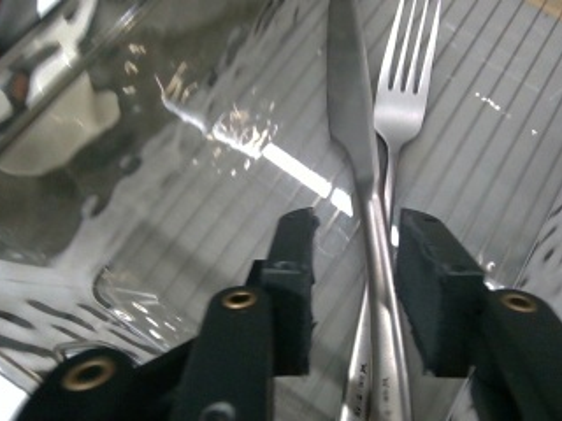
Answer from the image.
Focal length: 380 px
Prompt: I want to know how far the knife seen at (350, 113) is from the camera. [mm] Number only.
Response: 176

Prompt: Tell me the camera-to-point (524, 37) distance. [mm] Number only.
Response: 181

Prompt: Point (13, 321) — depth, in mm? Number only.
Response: 103

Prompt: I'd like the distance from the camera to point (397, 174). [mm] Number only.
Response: 169

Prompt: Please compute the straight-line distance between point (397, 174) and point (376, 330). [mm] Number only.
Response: 70

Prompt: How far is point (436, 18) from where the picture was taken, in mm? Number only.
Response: 187

